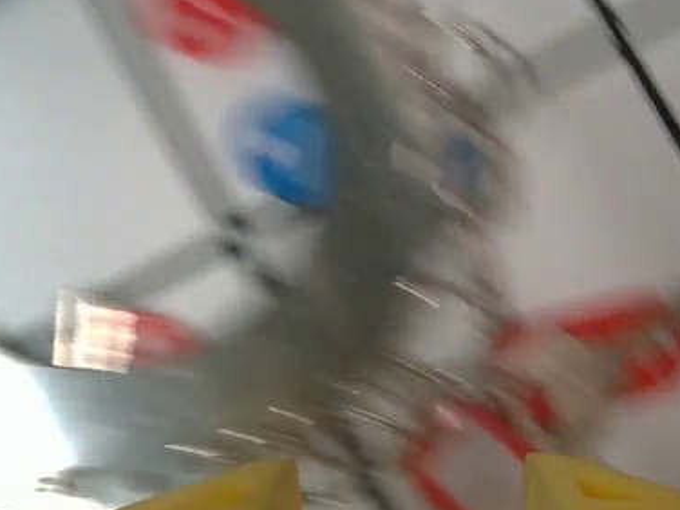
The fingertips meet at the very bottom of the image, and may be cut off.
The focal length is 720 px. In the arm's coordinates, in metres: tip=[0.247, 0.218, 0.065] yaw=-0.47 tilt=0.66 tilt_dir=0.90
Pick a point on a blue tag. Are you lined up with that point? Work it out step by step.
Blue tag: pixel (281, 132)
Where the gripper would land if it went straight down: (369, 447)
Error right in the picture: about -0.019 m
Error up in the picture: about 0.066 m
Picture right, in the arm's axes = (cos(yaw), sin(yaw)) = (cos(-0.47), sin(-0.47)) = (0.892, -0.453)
Picture up, in the arm's axes = (-sin(yaw), cos(yaw)) = (0.453, 0.892)
Move = error right * picture right + error up * picture up = -0.019 * (0.892, -0.453) + 0.066 * (0.453, 0.892) = (0.013, 0.067) m
Target = tip + move = (0.247, 0.218) + (0.013, 0.067) = (0.260, 0.285) m
Length of the move = sqrt(0.013^2 + 0.067^2) = 0.068 m
Lined up (within 0.02 m)? 0.068 >= 0.02, so no
